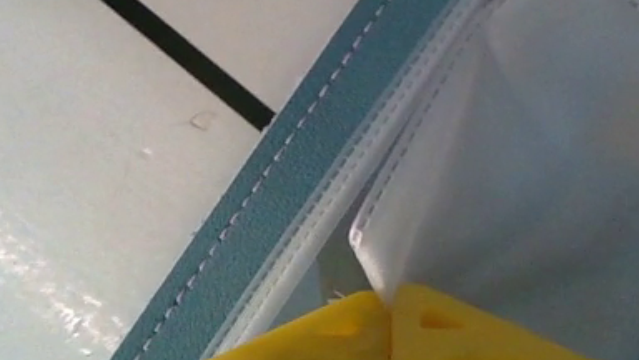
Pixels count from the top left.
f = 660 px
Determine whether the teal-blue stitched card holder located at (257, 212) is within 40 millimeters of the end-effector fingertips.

yes

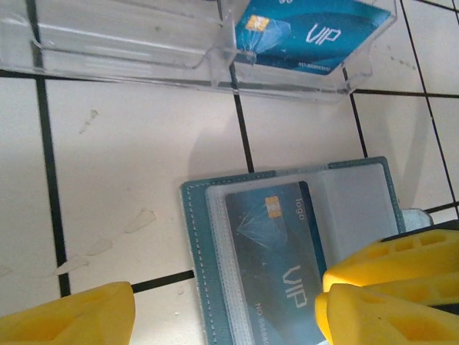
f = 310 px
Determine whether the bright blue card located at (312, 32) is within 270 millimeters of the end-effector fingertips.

yes

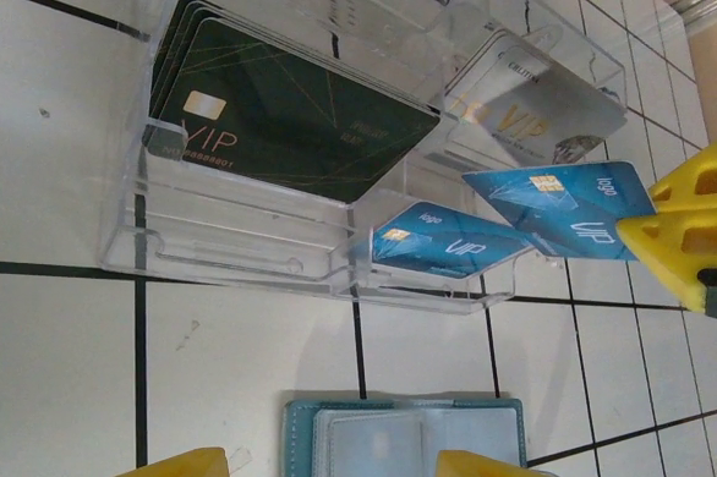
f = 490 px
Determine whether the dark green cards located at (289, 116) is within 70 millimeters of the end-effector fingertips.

no

